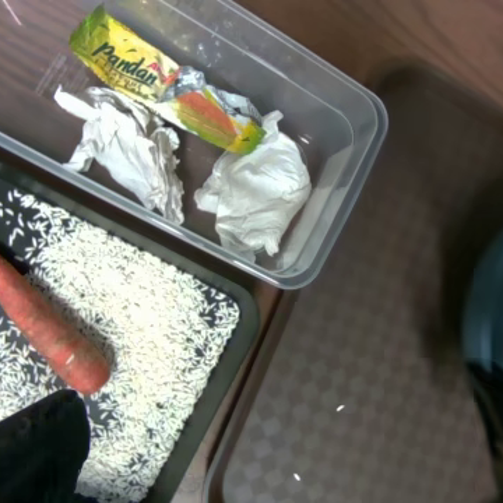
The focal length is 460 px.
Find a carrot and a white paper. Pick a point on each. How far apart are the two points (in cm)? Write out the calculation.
Carrot: at (69, 351), depth ≈ 29.2 cm
White paper: at (129, 140), depth ≈ 29.4 cm
Gap across the image ≈ 14.2 cm
Depth gap = 29.4 - 29.2 = 0.2 cm
Straight-line distance = √(gap across the image² + depth gap²) = √(14.2² + 0.2²) = 14.2 cm
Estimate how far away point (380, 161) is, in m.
0.383
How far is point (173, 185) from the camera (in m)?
0.308
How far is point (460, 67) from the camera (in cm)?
41.0
